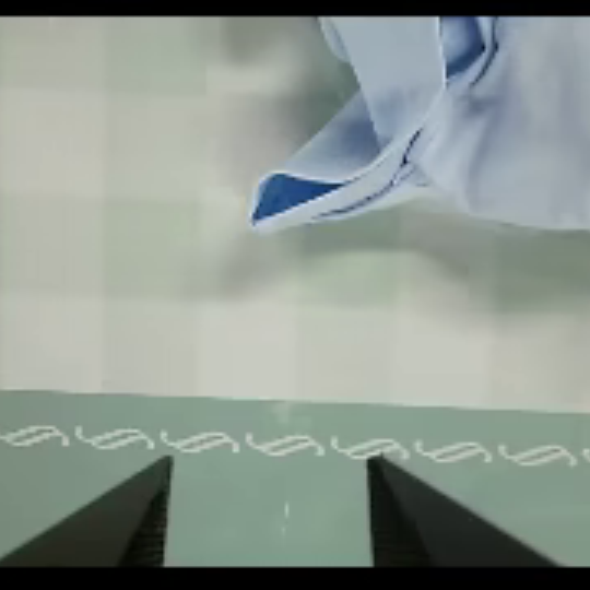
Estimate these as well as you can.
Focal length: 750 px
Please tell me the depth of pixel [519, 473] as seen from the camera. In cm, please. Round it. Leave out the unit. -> 32
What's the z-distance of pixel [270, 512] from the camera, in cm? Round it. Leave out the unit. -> 32
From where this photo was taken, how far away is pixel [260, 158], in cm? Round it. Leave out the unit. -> 31
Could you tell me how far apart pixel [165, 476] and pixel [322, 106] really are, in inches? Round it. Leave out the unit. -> 7
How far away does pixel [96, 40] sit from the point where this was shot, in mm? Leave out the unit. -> 300
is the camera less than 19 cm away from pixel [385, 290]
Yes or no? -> no
